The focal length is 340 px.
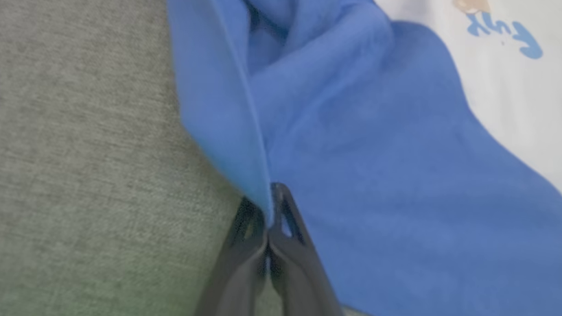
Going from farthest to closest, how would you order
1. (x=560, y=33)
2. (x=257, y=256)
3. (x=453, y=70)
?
(x=560, y=33) > (x=453, y=70) > (x=257, y=256)

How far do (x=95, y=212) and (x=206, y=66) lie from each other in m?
0.05

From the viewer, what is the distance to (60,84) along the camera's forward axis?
9.8 centimetres

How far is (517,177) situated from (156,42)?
5.22 inches

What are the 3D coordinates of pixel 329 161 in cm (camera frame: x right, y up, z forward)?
(1.5, -0.1, 10.6)

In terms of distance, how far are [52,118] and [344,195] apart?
0.09 m

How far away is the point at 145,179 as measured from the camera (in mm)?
93

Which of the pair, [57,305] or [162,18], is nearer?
[57,305]

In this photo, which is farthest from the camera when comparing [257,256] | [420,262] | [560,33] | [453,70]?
[560,33]

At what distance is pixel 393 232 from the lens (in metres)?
0.10

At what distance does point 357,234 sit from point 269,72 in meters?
0.06

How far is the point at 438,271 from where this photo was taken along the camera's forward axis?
102 mm

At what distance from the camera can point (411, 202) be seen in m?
0.11

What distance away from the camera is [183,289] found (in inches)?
3.37

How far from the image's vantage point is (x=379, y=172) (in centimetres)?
10.9

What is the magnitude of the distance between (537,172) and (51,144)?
0.16 m

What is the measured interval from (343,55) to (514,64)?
0.10 meters

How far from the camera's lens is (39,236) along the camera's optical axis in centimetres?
8.1

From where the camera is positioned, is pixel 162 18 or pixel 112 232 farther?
pixel 162 18

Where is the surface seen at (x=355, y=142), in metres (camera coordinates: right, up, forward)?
(0.024, 0.005, 0.110)

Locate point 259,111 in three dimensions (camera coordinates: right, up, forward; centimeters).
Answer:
(-0.6, 1.4, 9.8)

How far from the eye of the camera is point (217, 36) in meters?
0.10

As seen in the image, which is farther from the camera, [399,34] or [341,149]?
[399,34]
